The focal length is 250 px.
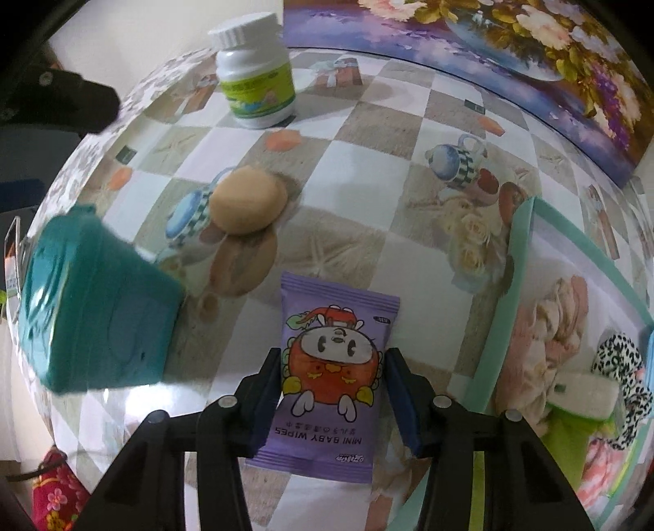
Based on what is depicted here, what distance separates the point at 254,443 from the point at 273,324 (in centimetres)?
7.6

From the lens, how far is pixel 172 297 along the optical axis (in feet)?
0.417

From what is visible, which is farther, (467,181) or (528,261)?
(467,181)

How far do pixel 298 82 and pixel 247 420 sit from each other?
29.8cm

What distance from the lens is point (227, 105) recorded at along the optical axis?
19.9cm

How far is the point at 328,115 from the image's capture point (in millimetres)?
182

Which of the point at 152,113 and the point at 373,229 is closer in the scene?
the point at 373,229

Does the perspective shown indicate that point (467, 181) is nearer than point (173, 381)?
No

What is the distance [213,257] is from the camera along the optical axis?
14.8 cm

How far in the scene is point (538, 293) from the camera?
0.126 m

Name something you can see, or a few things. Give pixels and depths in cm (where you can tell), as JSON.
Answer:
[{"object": "mint tray", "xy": [519, 262], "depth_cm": 10.9}, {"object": "baby wipes pack", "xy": [333, 368], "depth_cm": 10.5}, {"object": "leopard scrunchie", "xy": [626, 360]}]

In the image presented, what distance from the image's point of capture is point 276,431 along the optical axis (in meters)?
0.098

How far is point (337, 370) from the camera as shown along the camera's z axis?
0.345 ft

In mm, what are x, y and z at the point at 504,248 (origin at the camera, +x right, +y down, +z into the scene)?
(119, -27, 141)

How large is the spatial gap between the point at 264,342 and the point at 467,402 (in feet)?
0.381

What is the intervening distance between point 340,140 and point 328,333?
0.148 meters

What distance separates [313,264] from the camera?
14.3 cm

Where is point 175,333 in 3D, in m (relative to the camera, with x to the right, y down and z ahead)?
(-0.099, 0.029, 0.135)
